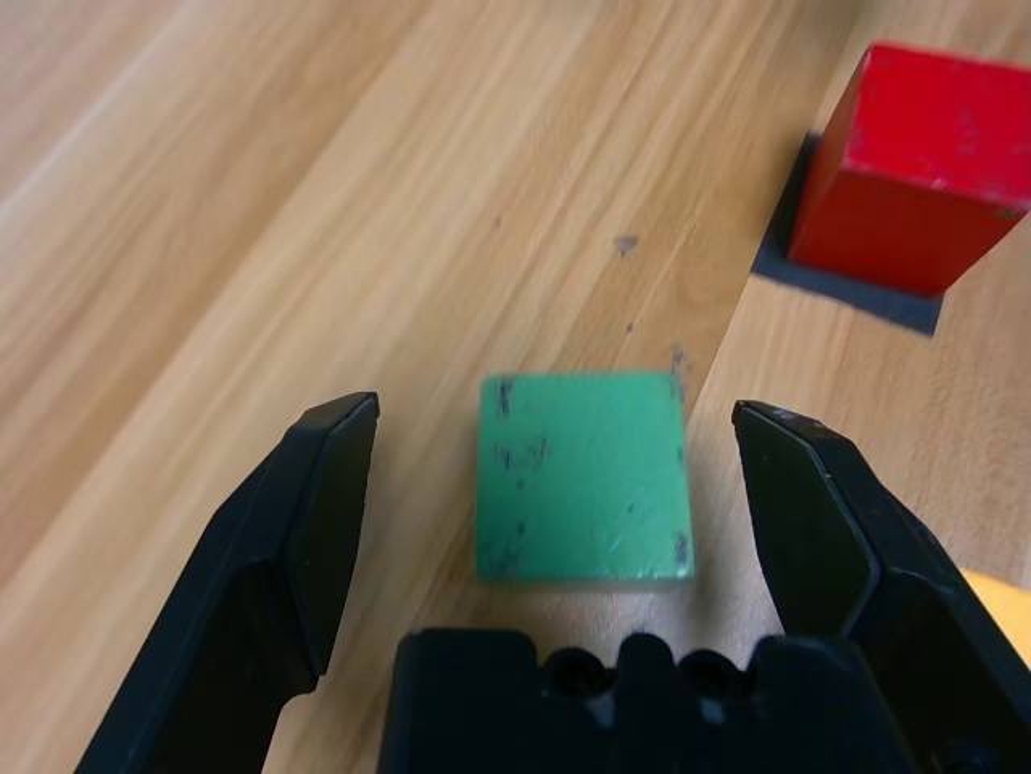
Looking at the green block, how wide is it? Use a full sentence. The true width of the green block is 0.039 m.
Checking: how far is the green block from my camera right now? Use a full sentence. In this image, the depth of the green block is roughly 0.118 m.
